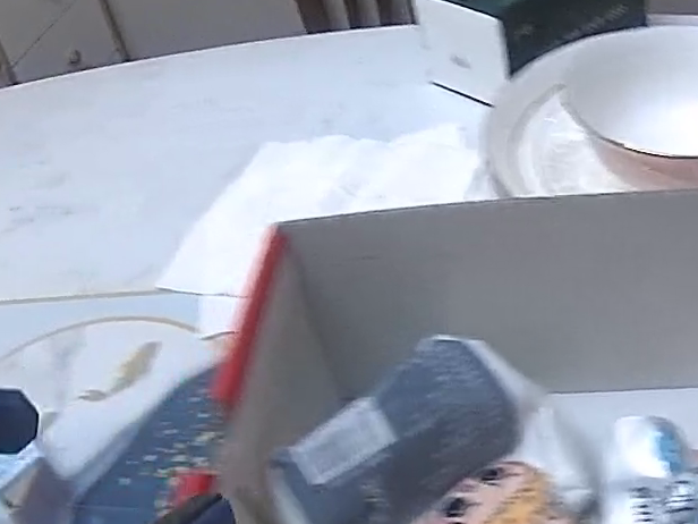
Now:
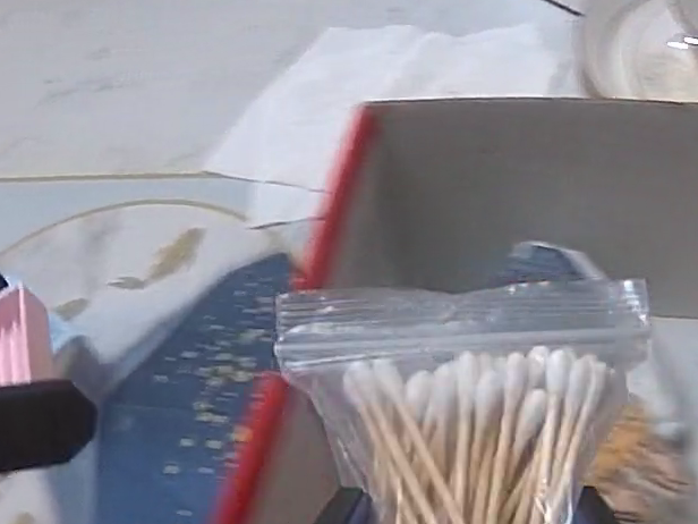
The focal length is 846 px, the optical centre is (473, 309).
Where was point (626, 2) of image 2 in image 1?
[529, 100]
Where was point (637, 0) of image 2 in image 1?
[538, 97]
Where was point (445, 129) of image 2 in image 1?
[347, 241]
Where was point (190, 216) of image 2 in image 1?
[147, 330]
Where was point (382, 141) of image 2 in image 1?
[292, 257]
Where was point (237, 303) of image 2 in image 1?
[191, 409]
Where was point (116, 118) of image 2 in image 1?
[77, 241]
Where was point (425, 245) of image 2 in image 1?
[347, 345]
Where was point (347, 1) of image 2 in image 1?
[285, 115]
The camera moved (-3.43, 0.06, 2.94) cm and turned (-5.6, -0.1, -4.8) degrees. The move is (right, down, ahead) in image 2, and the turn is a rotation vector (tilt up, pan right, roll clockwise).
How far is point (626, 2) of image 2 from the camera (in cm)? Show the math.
In image 1: (529, 100)
Lens distortion: too large to triangulate
Depth: about 42.2 cm
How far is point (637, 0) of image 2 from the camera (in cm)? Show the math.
In image 1: (538, 97)
Lens distortion: too large to triangulate
Depth: about 42.4 cm
